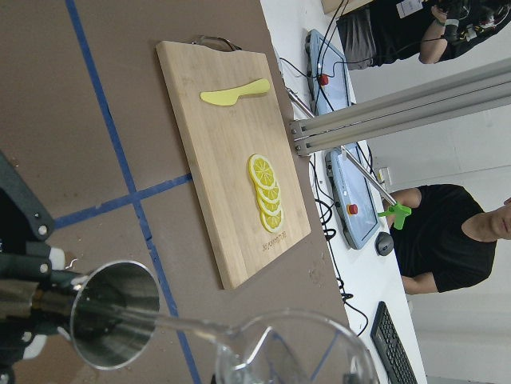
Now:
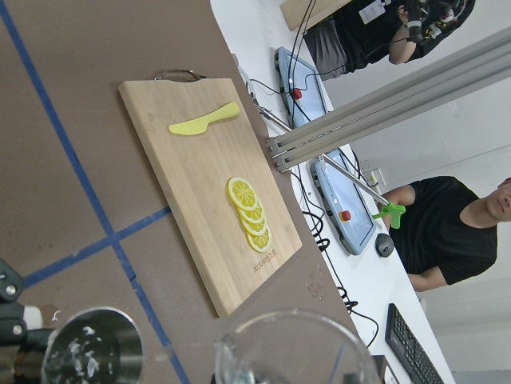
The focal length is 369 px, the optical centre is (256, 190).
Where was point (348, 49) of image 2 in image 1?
[379, 41]
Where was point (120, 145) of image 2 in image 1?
[152, 105]
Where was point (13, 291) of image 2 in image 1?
[44, 231]
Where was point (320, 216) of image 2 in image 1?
[330, 206]
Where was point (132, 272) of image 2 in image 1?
[148, 232]
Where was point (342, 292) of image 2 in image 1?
[339, 283]
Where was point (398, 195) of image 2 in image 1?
[405, 197]
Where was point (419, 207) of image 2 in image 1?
[424, 212]
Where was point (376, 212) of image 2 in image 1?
[381, 210]
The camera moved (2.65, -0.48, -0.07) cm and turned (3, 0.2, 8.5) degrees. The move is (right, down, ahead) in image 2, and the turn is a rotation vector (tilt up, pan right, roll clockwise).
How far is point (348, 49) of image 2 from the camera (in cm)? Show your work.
In image 1: (379, 41)
Lens distortion: small
Corrected for the turn = (379, 41) rotated by (-3, -0.2, -8.5) degrees = (354, 47)
Parallax in x = 354 - 348 = 6 px, too small to triangulate
Estimated depth ≈ 151.5 cm
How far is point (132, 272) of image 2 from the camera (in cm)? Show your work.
In image 1: (148, 232)
Lens distortion: small
Corrected for the turn = (148, 232) rotated by (-3, -0.2, -8.5) degrees = (155, 267)
Parallax in x = 155 - 132 = 23 px
Pixels from centre = 155 - 256 = -101 px
Depth = (focal length * move right - pixels from centre * move ahead) / parallax = (369 * 2.65 - (-101) * (-0.07)) / 23 = (977.85 - 7.07) / 23 = 970.78 / 23 = 42.2 cm
